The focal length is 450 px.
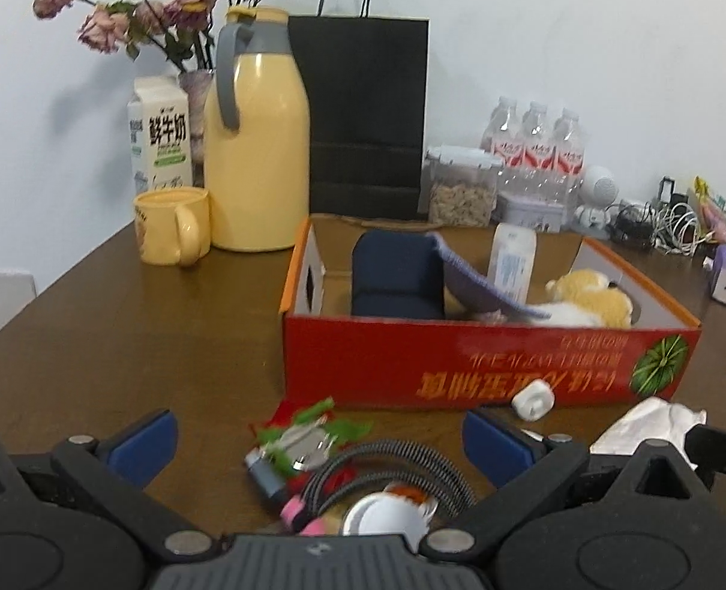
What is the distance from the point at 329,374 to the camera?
27.4 cm

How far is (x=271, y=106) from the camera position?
48.3 centimetres

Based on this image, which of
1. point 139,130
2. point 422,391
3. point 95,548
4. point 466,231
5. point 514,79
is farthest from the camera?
point 514,79

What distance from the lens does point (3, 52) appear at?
0.590 m

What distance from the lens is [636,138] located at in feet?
2.429

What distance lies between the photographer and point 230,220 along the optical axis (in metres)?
0.528

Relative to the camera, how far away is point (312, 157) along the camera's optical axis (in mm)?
642

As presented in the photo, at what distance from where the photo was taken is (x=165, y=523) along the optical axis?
0.197 feet

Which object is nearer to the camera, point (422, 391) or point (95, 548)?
point (95, 548)

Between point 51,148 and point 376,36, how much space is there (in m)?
0.649

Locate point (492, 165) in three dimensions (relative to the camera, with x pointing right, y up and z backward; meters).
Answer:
(0.192, 0.189, -0.620)

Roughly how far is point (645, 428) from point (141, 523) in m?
0.309

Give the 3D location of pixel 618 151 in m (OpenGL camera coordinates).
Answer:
(0.512, 0.282, -0.753)

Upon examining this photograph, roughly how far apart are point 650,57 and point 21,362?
3.565ft

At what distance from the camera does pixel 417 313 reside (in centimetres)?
31.5

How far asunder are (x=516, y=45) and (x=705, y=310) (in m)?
0.529

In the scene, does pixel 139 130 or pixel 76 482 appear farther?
pixel 139 130

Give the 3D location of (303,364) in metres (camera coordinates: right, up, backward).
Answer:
(-0.036, -0.042, -0.269)

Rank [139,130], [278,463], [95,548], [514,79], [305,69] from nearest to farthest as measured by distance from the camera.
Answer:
[95,548]
[278,463]
[139,130]
[305,69]
[514,79]

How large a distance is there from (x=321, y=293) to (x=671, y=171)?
82.3cm

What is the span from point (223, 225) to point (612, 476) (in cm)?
52.0

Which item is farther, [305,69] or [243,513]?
[305,69]

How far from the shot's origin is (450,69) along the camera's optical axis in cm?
69.0
